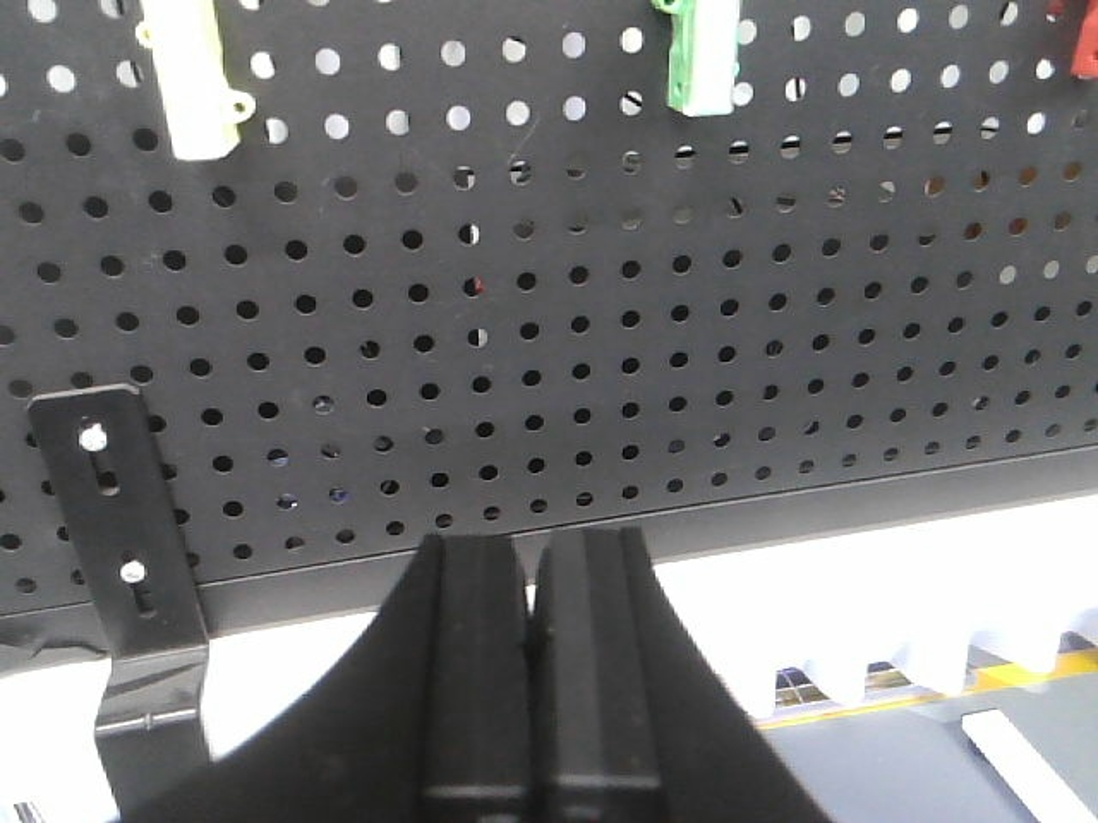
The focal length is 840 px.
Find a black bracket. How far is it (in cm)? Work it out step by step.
Location: (93, 436)
Endpoints: (92, 603), (193, 582)
Size in pixels = √((193 - 92)² + (603 - 582)²) = 103 px
True size ≈ 3.2 cm
Depth = focal length × true size / size in pixels = 840 × 3.2 / 103 = 26.1 cm
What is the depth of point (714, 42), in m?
0.220
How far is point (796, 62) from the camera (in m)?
0.243
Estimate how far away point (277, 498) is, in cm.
27.0
